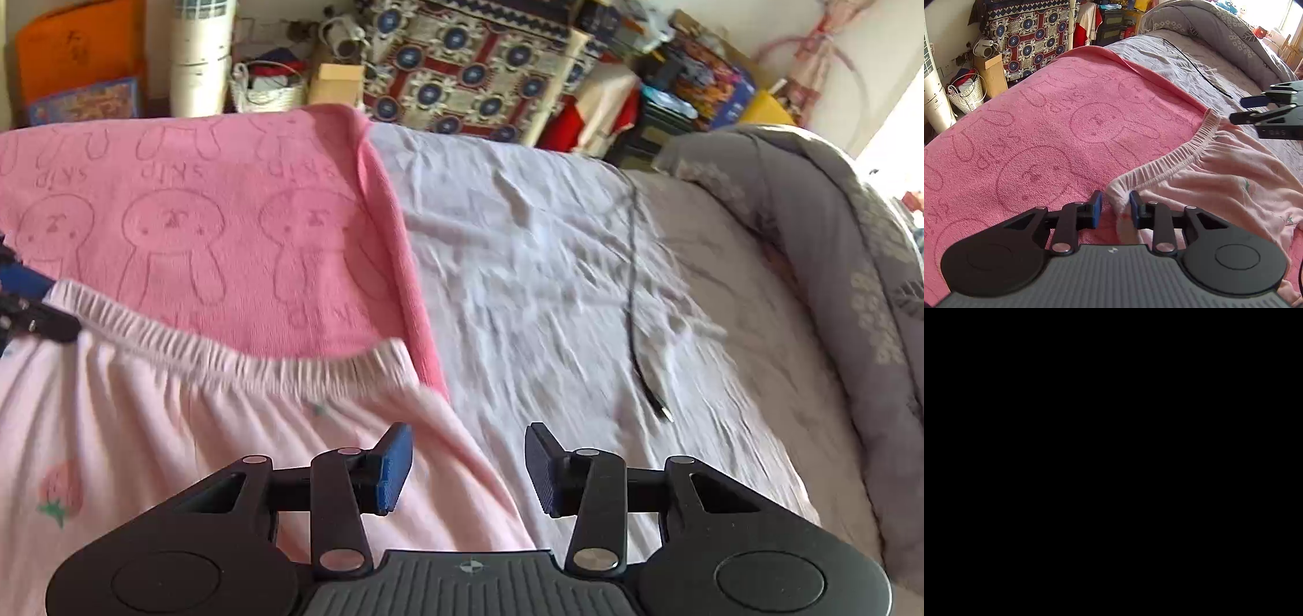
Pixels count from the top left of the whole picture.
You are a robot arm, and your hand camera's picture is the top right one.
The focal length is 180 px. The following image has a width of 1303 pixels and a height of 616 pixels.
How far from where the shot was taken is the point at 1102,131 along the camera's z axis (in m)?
0.202

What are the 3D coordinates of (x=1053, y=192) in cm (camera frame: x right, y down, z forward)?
(-5.3, 3.4, 14.7)

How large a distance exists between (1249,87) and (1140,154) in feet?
2.070

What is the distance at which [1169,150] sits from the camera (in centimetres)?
21.1

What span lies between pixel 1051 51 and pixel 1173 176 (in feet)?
4.315

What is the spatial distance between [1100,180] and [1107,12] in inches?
62.74

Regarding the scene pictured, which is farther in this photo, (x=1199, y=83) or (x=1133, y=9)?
(x=1133, y=9)

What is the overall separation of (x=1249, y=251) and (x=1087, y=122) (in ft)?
0.631

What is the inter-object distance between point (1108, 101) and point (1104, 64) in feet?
0.319

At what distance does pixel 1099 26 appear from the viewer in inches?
49.71

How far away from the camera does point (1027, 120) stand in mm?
172

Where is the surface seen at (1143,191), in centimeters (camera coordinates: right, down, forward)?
(2.7, 3.4, 16.0)

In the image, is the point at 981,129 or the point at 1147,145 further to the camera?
the point at 1147,145

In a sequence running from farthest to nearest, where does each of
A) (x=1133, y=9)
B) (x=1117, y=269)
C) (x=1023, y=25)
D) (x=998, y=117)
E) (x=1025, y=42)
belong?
1. (x=1133, y=9)
2. (x=1025, y=42)
3. (x=1023, y=25)
4. (x=998, y=117)
5. (x=1117, y=269)

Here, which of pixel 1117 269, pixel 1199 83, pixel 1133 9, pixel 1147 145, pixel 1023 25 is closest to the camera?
pixel 1117 269

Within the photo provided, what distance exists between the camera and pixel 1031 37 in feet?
2.858

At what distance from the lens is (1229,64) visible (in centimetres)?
57.1

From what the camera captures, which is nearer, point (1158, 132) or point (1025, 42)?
point (1158, 132)

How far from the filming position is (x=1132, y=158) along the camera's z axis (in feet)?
0.632

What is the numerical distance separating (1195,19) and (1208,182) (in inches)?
30.37

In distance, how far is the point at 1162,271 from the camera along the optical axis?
0.154ft

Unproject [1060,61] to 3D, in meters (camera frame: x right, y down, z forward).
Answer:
(-0.096, -0.163, 0.272)

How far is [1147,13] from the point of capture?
0.694 m
